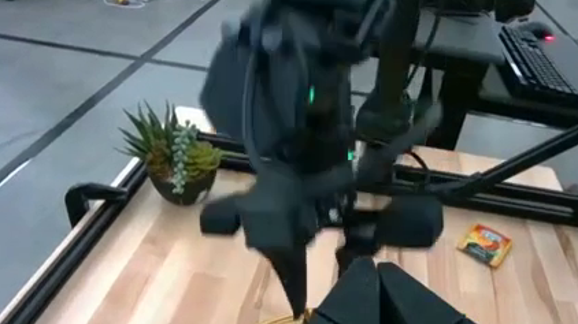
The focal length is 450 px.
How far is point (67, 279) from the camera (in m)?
0.535
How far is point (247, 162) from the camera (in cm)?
74.8
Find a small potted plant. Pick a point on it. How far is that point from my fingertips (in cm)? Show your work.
Where the fingertips would meet: pixel (381, 279), depth ≈ 11.0 cm
Small potted plant: pixel (180, 157), depth ≈ 62.0 cm
Ahead = object depth − fingertip depth = 62.0 − 11.0 = 51.0 cm
Right of the fingertips ≈ -23.5 cm
Down from the fingertips ≈ -8.1 cm
Distance = √(ahead² + right² + down²) = √(51.0² + (-23.5)² + (-8.1)²) = 56.7 cm
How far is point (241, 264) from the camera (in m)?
0.590
